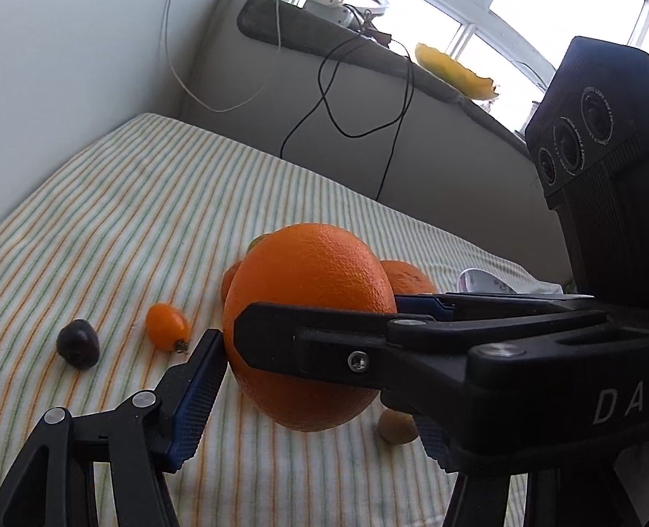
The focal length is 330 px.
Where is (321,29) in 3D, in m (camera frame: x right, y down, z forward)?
(-0.001, -0.394, 0.449)

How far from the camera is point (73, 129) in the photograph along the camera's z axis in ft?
0.726

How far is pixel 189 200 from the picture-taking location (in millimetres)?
269

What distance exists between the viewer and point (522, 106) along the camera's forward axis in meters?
1.189

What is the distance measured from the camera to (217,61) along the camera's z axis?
0.474 meters

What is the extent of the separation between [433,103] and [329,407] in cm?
59.3

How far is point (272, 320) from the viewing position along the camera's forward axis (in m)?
0.085

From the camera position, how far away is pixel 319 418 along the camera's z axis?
0.316ft

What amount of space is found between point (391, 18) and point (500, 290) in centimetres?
122.0

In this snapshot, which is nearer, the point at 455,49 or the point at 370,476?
the point at 370,476

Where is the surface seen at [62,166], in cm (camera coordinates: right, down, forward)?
(-23.8, -8.6, 21.8)

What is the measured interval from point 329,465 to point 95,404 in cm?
13.0

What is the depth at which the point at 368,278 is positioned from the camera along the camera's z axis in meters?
0.102

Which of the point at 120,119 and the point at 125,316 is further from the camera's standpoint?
the point at 120,119

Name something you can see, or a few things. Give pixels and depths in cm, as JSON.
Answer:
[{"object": "large orange", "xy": [309, 269], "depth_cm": 9.9}, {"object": "brown kiwi", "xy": [397, 425], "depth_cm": 18.0}, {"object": "small oval orange fruit", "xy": [166, 326], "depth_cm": 16.4}]

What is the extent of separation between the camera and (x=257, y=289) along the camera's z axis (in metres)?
0.101

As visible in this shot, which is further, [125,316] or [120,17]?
[120,17]

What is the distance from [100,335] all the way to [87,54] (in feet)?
0.789
